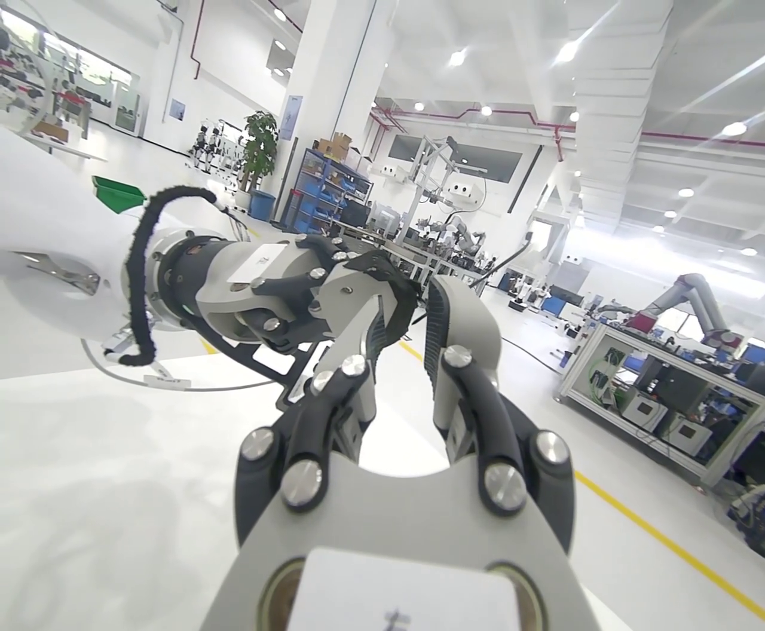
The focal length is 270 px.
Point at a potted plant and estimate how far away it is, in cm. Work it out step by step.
Position in the image: (259, 163)
Endpoints: (253, 191), (265, 111)
Span in the image = √((265 − 253)² + (191 − 111)²) = 81 px
True span ≈ 143.4 cm
Distance from the camera = focal length × true span ÷ span in the image = 270 × 143.4 ÷ 81 = 478.0 cm
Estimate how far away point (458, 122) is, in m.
6.339
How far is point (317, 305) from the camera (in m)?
0.144
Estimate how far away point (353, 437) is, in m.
0.080
